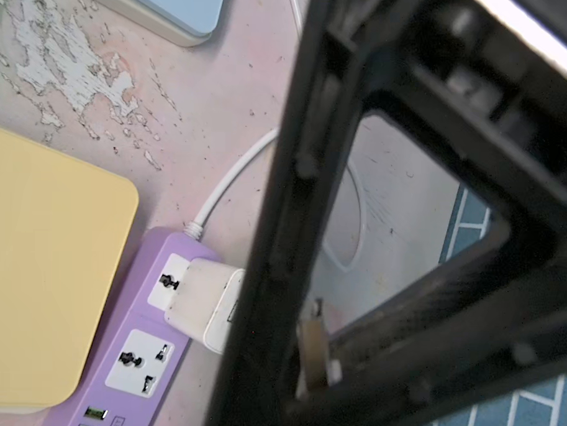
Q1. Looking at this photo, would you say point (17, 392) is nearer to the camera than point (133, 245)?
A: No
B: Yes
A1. B

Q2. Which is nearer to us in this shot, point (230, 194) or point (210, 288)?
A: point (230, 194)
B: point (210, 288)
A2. B

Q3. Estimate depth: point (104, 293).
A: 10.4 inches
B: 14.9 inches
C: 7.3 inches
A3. A

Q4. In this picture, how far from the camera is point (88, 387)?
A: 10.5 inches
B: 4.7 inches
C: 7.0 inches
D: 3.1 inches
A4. A

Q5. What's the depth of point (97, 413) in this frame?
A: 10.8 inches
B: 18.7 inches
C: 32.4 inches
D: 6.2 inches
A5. A

